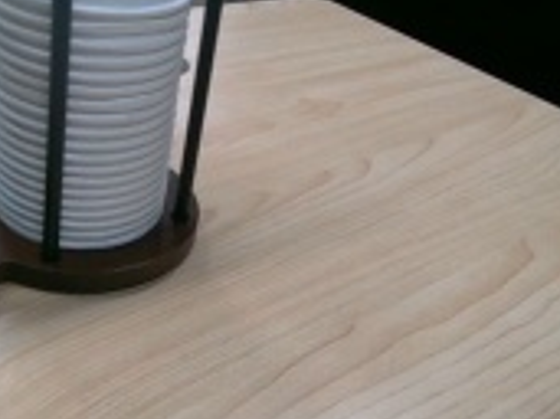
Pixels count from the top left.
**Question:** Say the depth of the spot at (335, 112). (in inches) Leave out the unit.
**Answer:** 18.8

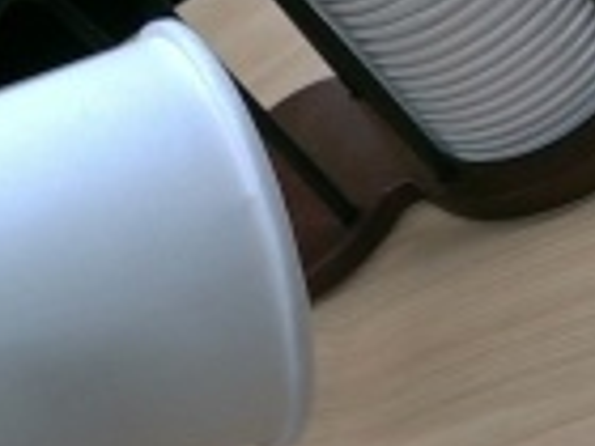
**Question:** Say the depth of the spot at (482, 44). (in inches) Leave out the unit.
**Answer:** 10.0

